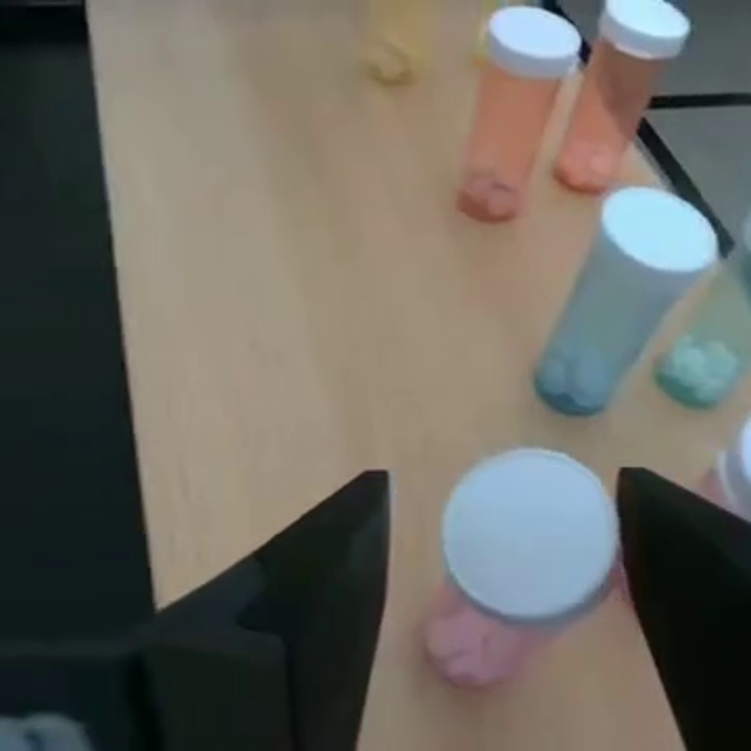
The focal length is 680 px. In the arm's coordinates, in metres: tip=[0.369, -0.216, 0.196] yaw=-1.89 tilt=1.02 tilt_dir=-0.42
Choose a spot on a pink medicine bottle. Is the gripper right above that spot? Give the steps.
Pink medicine bottle: at (528, 512)
Spot straight below the gripper: (502, 494)
Gap right in the image ≈ 0.002 m
Gap up in the image ≈ -0.006 m
Image right, in the arm's axes = (cos(yaw), sin(yaw)) = (cos(-1.89), sin(-1.89)) = (-0.314, -0.949)
Image up, in the arm's axes = (-sin(yaw), cos(yaw)) = (0.949, -0.314)
Move = gap right × image right + gap up × image up = 0.002 × (-0.314, -0.949) + (-0.006) × (0.949, -0.314) = (-0.006, 0.000) m
Target = tip + move = (0.369, -0.216) + (-0.006, 0.000) = (0.363, -0.216) m
Length of the move = √((-0.006)² + 0.000²) = 0.006 m
Lined up (within 0.02 m)? 0.006 < 0.02, so yes
